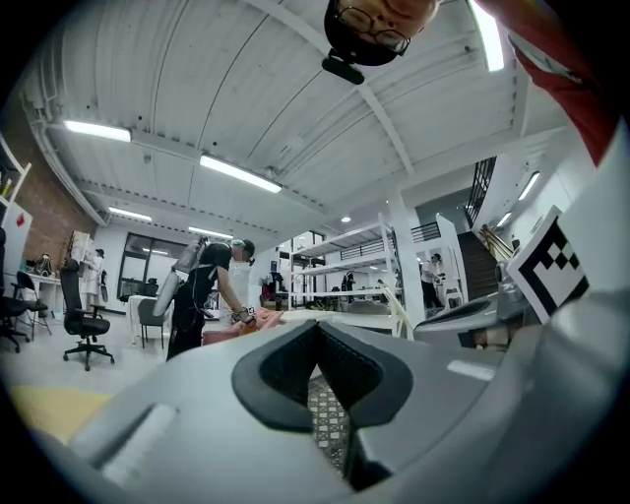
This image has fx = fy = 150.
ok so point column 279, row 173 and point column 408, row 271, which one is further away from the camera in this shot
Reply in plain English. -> Point column 279, row 173 is farther.
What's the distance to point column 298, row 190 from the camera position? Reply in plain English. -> Around 2.72 metres.
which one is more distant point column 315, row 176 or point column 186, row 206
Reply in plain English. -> Point column 186, row 206 is further away.
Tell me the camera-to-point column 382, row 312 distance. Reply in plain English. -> 2.23 metres or so.
